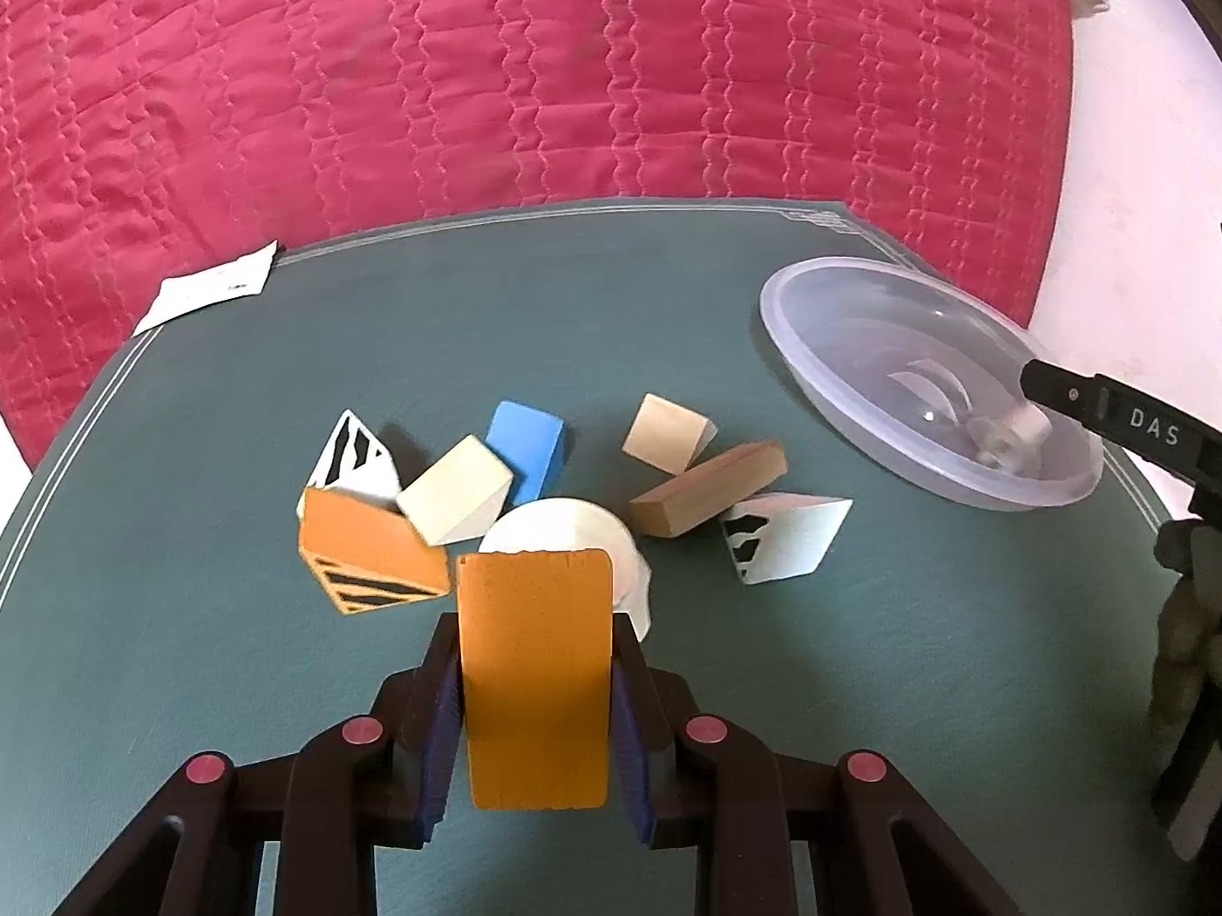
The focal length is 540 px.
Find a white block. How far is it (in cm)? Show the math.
Position in the image: (456, 498)
Endpoints: (419, 532), (501, 462)
Span in the image = sqrt((501 - 419)**2 + (532 - 462)**2) = 108 px
Actual span ~ 4.0 cm
Distance = focal length * actual span / span in the image = 540 * 4.0 / 108 = 20.0 cm
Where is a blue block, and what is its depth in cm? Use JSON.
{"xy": [524, 436], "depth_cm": 21.3}
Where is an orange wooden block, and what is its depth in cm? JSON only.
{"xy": [533, 613], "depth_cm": 9.8}
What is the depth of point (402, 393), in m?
0.278
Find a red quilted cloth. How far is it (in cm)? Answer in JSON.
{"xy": [306, 70], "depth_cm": 35.9}
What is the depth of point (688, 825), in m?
0.064
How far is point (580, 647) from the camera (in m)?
0.099
